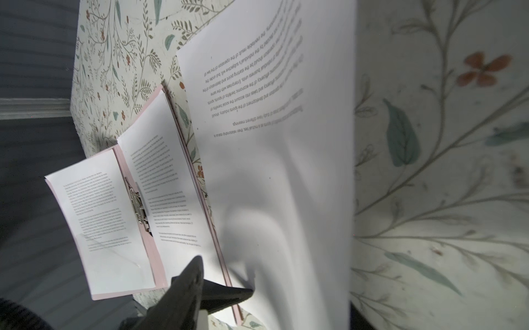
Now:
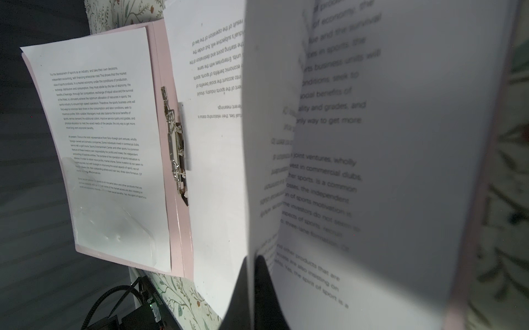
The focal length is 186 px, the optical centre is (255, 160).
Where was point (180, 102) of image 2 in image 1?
[135, 181]
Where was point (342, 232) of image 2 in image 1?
[189, 217]
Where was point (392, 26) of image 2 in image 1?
[172, 151]
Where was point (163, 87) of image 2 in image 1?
[125, 177]
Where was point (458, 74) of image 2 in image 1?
[185, 162]
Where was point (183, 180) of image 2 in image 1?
[147, 222]
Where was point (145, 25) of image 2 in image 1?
[112, 148]
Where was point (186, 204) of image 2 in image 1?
[151, 236]
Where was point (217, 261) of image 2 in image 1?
[171, 261]
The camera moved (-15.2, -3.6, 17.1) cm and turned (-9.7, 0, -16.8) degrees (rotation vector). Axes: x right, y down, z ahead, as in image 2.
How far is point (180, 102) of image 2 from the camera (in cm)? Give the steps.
In image 1: (135, 181)
Lens distortion: small
Without the rotation = (135, 181) rotated by (9.7, 0, 16.8) degrees = (137, 114)
Shift in x = 137 − 180 = -43 px
Pixels from centre = 137 − 255 = -118 px
Depth = (focal length × move right − pixels from centre × move ahead) / shift = (186 × (-15.2) − (-118) × 17.1) / (-43) = (-2827.2 − (-2017.8)) / (-43) = -809.4 / (-43) = 18.8 cm
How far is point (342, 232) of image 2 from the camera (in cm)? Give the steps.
In image 1: (189, 217)
Lens distortion: small
Without the rotation = (189, 217) rotated by (9.7, 0, 16.8) degrees = (182, 164)
Shift in x = 182 − 342 = -160 px
Pixels from centre = 182 − 255 = -73 px
Depth = (focal length × move right − pixels from centre × move ahead) / shift = (186 × (-15.2) − (-73) × 17.1) / (-160) = (-2827.2 − (-1248.3)) / (-160) = -1578.9 / (-160) = 9.9 cm
